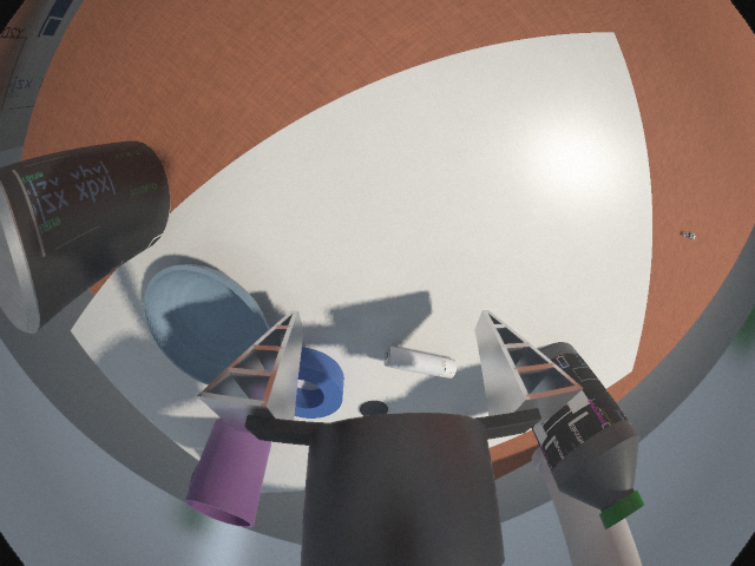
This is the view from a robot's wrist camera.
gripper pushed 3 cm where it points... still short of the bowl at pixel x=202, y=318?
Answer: no
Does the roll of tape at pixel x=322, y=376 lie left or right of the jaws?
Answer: The answer is left.
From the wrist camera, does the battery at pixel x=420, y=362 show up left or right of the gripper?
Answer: Right for the battery at pixel x=420, y=362.
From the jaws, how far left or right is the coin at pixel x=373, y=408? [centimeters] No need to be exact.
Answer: About 1 cm left.
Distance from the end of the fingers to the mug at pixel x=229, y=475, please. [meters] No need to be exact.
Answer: It measures 0.20 m.
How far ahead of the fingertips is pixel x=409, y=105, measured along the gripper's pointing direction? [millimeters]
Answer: 54 mm from the fingertips.
